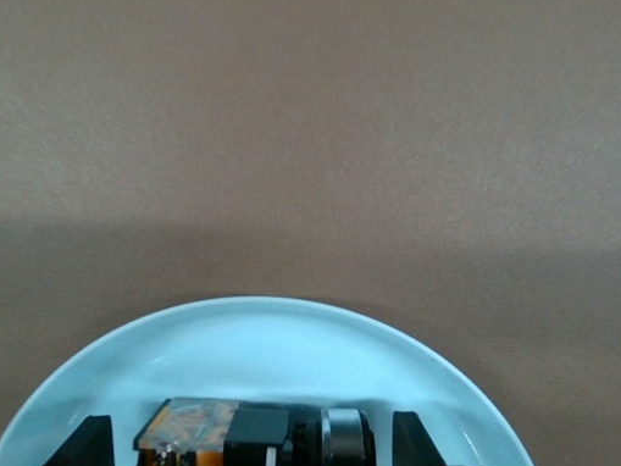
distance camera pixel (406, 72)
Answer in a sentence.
The picture puts pixel (406, 72) at a depth of 15.7 centimetres.
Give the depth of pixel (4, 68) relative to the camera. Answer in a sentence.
Pixel (4, 68) has a depth from the camera of 15.4 centimetres.
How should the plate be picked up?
Grip it gently by the rim.
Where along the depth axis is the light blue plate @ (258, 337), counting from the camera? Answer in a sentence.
The light blue plate @ (258, 337) lies at roughly 15.4 centimetres from the camera.
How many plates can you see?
There is one plate.
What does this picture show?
A light blue plate on a plain brown surface, with a small black, orange and silver device and two dark gripper fingers in front of it at the bottom of the view.
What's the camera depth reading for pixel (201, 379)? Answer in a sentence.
Pixel (201, 379) sits 15.5 centimetres from the camera.
